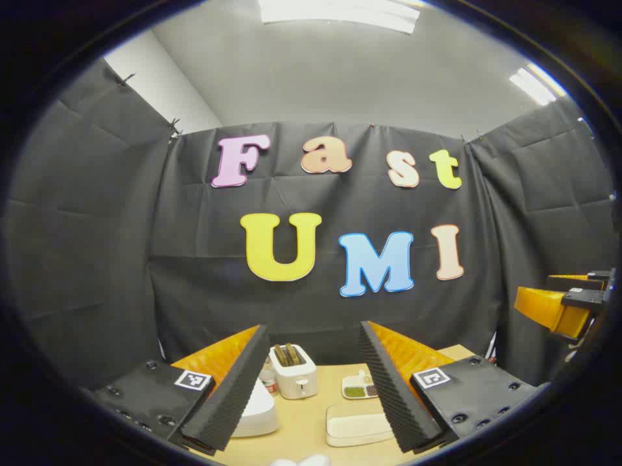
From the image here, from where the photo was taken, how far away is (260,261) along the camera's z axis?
0.883 m

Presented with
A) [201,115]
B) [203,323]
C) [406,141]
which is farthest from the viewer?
[201,115]

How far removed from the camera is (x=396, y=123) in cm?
209.0

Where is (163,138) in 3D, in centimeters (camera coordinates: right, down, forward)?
(-88.3, -64.5, 88.1)

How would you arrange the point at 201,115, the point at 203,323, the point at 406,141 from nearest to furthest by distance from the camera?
the point at 203,323, the point at 406,141, the point at 201,115

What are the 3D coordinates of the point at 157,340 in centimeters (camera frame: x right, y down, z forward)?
(-82.8, 64.8, 73.5)

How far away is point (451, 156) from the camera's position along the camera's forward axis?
0.993m

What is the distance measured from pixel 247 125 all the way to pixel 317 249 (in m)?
0.885

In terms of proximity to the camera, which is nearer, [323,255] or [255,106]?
[323,255]

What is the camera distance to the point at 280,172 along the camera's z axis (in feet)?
3.177

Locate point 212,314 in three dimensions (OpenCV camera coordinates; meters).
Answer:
(-0.467, 0.436, 0.825)

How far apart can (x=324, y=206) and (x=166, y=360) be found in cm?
134.7

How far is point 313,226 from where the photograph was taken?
0.911 m

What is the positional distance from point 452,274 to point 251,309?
100.5 cm

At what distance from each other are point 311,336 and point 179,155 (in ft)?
4.334

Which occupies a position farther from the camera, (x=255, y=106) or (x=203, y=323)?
(x=255, y=106)

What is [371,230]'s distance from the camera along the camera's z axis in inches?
36.32

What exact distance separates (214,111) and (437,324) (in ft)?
10.661

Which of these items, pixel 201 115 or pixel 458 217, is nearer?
pixel 458 217

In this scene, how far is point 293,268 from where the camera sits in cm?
88.4

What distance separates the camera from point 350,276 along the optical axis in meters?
0.882

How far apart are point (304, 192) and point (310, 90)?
1.793 metres

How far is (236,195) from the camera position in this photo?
0.942m
